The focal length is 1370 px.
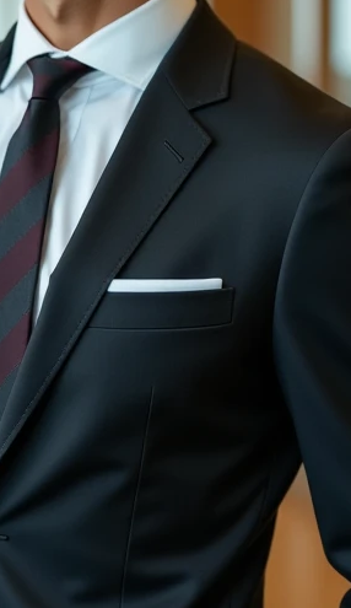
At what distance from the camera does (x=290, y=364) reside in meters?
1.18

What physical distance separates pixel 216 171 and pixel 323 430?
246 millimetres

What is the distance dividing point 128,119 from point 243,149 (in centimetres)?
13

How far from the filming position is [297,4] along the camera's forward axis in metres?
5.92

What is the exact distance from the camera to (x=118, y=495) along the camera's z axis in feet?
3.89

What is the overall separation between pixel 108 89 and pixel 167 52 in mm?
68

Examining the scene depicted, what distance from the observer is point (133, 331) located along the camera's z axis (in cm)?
118

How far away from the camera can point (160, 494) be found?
3.91 ft

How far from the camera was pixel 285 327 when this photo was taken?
1178 mm

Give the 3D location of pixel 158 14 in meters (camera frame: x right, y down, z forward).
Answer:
(-0.02, -0.28, 1.31)

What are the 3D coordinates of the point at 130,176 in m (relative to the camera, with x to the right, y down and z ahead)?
(-0.04, -0.11, 1.23)

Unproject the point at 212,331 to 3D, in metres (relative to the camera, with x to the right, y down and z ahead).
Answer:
(0.03, 0.02, 1.18)

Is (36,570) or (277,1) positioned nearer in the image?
(36,570)

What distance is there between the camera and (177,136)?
1.25 meters

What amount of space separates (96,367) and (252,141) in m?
0.25

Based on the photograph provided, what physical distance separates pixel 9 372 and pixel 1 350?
23 millimetres

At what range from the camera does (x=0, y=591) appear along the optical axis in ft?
3.98

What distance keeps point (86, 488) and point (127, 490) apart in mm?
35

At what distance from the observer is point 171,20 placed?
133cm

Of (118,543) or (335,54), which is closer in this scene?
(118,543)
